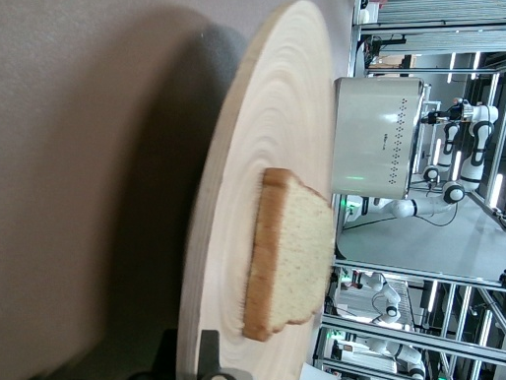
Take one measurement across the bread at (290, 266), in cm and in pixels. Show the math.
True size: about 8.8 cm
Endpoints: (281, 330), (302, 183)
Apparent size = sqrt((302 - 281)^2 + (330 - 183)^2) = 148 px
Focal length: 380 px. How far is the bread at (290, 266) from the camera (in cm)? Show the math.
Depth = focal length * true size / apparent size = 380 * 8.8 / 148 = 22.6 cm
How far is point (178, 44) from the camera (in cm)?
17.8
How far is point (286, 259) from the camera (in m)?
0.223
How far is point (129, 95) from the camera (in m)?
0.146
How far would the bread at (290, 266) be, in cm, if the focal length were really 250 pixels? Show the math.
Depth = focal length * true size / apparent size = 250 * 8.8 / 148 = 14.9 cm
